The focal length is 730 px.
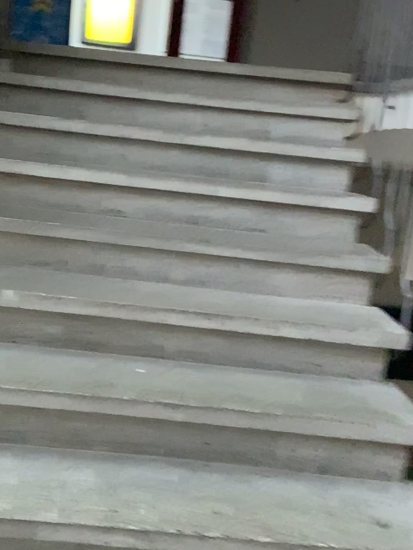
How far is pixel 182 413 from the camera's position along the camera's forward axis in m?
1.78

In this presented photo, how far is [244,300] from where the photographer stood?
6.95 feet

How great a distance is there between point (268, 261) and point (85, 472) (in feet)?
3.19

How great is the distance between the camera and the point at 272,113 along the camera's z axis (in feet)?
10.3

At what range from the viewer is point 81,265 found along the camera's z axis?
7.39 feet

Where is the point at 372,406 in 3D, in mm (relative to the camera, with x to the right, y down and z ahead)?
(413, 330, 1853)

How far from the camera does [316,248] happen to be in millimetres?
2399

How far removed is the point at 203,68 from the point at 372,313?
1.56 metres

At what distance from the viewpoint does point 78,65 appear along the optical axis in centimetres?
328

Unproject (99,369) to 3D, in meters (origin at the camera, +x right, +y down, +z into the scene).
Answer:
(-0.28, 0.24, 1.90)

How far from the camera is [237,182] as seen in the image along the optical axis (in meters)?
2.70

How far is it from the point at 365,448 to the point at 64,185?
139cm

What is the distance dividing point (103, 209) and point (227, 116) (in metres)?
0.87

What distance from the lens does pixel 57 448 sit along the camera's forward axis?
1764 mm

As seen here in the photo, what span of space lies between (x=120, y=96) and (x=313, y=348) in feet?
5.18

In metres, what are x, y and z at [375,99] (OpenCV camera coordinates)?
(0.57, -0.60, 2.54)

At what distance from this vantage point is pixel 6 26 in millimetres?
4714

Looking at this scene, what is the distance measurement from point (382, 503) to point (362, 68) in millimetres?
2341
